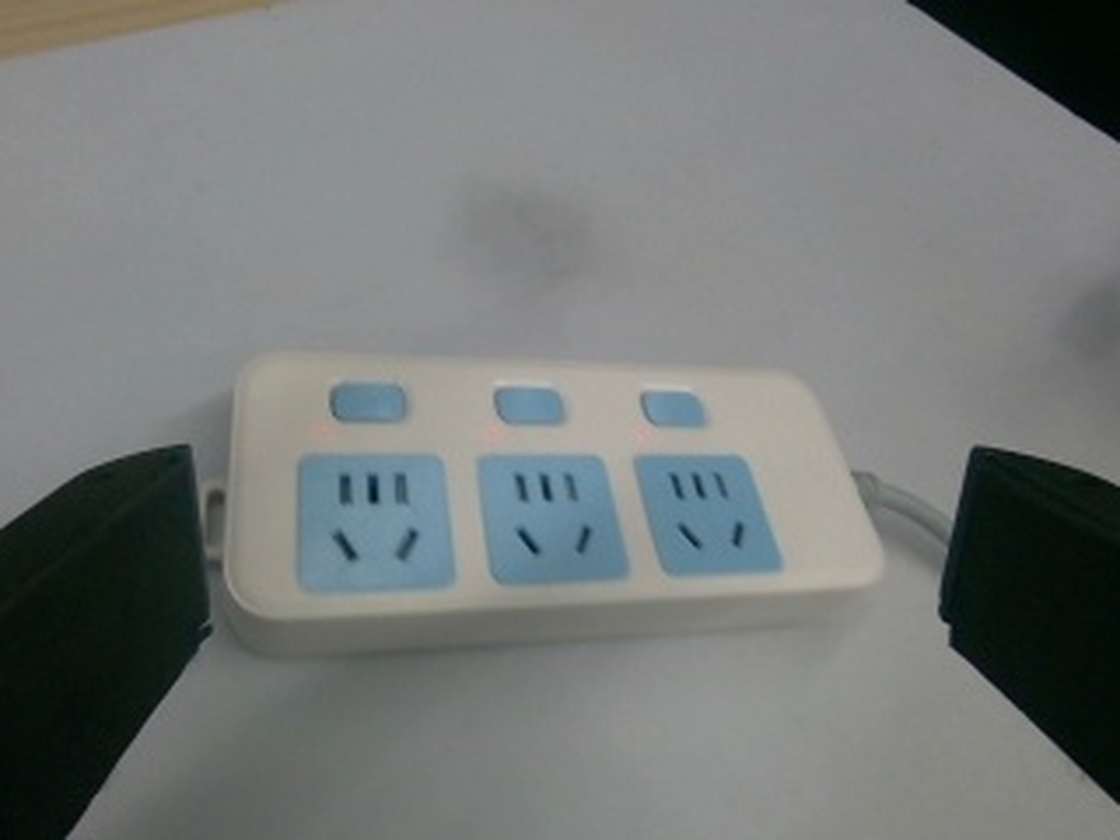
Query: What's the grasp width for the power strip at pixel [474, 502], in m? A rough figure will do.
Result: 0.07 m
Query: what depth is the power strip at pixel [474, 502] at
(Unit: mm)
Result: 182 mm
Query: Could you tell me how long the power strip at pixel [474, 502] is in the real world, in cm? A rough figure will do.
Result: 17 cm
